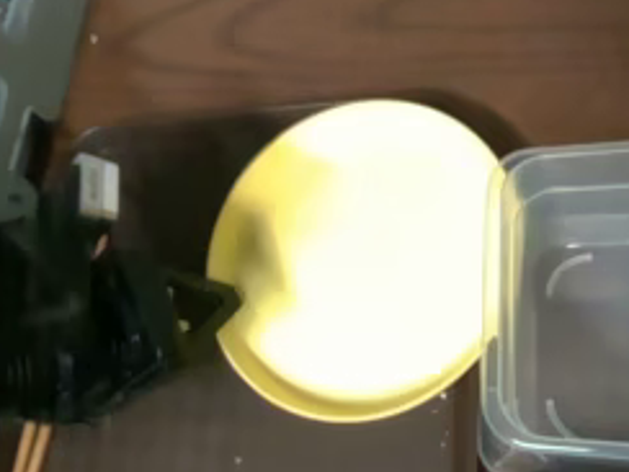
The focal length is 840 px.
What depth would a depth sensor at the camera report for the spot at column 555, row 65? -> 0.508 meters
Which sits closer to the camera, the spot at column 540, row 264 or the spot at column 153, row 313, in this frame? -> the spot at column 153, row 313
How far off is the spot at column 555, row 65 from the spot at column 547, row 266? -> 0.127 meters
How distant is the spot at column 540, row 264 from the spot at column 537, row 88? -> 0.110 meters
How much distance separates the camera from the spot at column 547, row 266? -> 0.462 meters
How much more remote from the camera is the spot at column 537, row 88 than the spot at column 568, row 375? -> 0.068 meters
What's the camera depth reading for the spot at column 305, row 393? -> 0.474 meters
